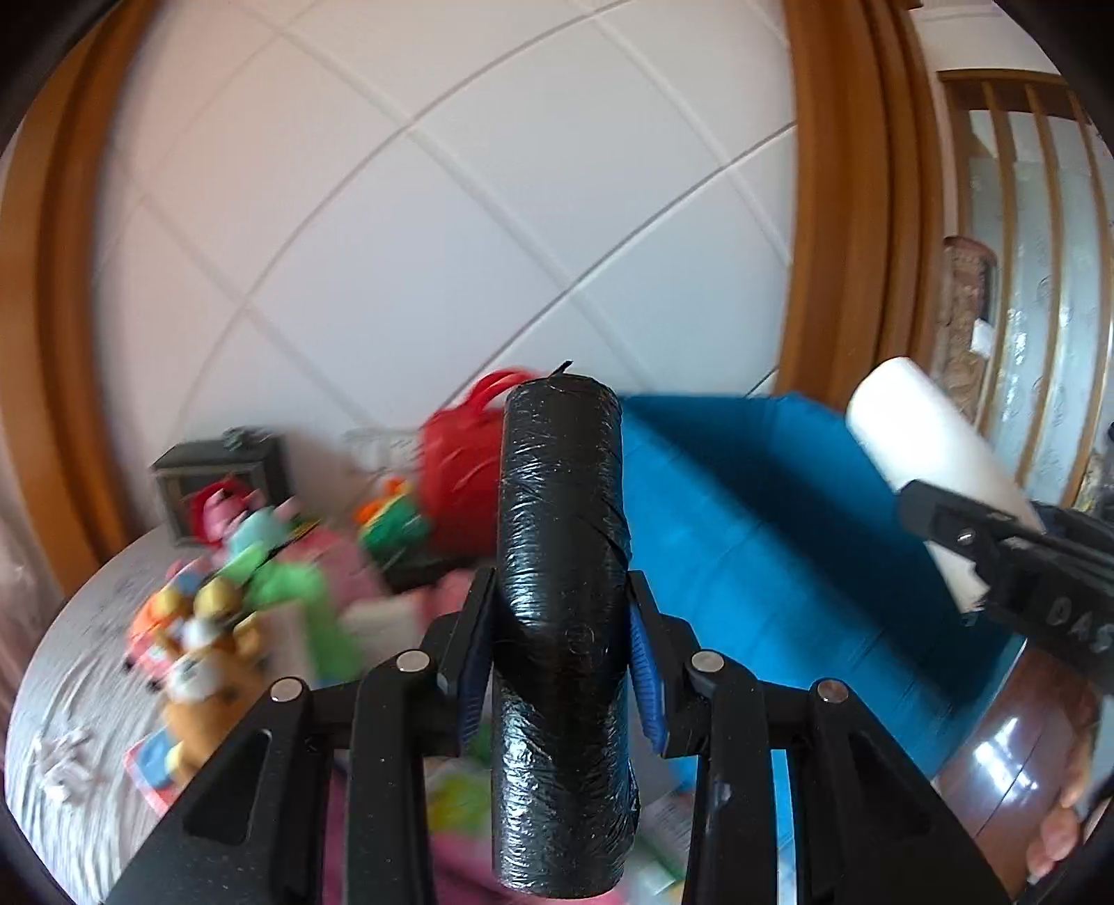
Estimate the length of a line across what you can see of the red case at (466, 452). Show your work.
Actual span ≈ 28.6 cm
Edge pixels: (443, 553), (484, 376)
Apparent span = √((484 − 443)² + (553 − 376)²) = 182 px
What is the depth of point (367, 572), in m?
0.532
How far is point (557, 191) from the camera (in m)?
0.612
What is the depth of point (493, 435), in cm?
61.4
